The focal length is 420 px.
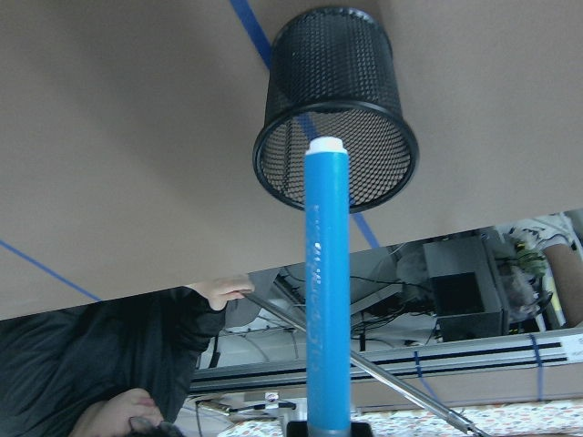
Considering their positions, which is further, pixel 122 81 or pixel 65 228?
pixel 65 228

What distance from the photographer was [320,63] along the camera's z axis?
8.61 inches

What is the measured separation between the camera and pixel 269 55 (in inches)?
11.07

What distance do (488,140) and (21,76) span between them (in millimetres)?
359

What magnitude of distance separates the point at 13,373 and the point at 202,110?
67.5 centimetres

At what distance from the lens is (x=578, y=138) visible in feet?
1.080

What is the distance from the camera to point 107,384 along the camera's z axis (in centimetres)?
80.1

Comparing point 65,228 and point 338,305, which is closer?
point 338,305

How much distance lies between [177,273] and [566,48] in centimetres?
47.2

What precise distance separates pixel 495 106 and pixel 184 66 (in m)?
0.226

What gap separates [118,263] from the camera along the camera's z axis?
54.0cm

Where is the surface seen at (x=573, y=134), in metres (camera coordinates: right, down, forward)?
(0.219, -0.064, 0.326)

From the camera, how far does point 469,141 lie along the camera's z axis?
33.6 centimetres

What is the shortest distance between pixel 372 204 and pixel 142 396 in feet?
2.336

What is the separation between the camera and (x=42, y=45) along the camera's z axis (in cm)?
28.6

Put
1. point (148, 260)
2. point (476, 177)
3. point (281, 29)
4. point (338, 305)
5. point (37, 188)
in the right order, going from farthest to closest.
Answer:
1. point (148, 260)
2. point (37, 188)
3. point (476, 177)
4. point (281, 29)
5. point (338, 305)

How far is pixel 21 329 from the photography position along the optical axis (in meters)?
0.750

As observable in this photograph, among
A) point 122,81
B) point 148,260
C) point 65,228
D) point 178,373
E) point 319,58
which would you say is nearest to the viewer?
point 319,58

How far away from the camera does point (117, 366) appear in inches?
32.36

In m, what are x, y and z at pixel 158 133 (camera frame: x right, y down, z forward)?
(-0.110, -0.069, 0.347)

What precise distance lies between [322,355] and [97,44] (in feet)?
0.867

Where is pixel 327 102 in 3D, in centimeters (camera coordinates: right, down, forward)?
(1.7, -5.5, 20.1)

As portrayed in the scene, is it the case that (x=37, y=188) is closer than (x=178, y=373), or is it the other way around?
(x=37, y=188)
